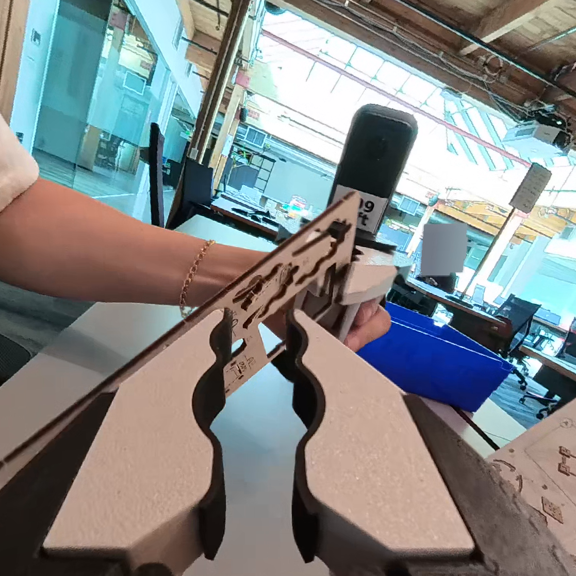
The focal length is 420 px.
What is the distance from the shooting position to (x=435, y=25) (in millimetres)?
5140

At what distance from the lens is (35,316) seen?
1.91 meters

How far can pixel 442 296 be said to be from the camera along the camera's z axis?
3.49 metres

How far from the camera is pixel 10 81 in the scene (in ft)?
2.57

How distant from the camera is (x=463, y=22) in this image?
201.92 inches

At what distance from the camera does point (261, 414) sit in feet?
1.31

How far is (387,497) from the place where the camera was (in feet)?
0.22

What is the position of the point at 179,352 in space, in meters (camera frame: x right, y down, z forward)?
(-0.028, 0.018, 0.103)

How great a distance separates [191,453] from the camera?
0.07 metres

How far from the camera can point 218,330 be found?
0.386 feet

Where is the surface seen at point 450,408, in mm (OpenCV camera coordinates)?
(269, 216, 696)
